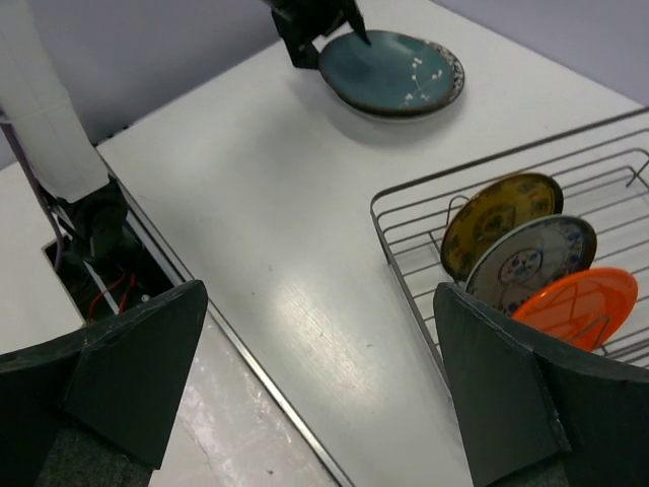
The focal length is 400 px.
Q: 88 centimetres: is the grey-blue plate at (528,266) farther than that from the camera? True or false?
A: false
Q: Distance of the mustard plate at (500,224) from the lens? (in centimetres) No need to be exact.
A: 44 centimetres
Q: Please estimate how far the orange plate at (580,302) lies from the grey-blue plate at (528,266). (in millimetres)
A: 67 millimetres
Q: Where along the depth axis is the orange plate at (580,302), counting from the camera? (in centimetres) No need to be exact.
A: 37 centimetres
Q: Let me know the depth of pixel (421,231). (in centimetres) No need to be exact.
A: 53 centimetres
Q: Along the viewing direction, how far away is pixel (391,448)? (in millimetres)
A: 405 millimetres
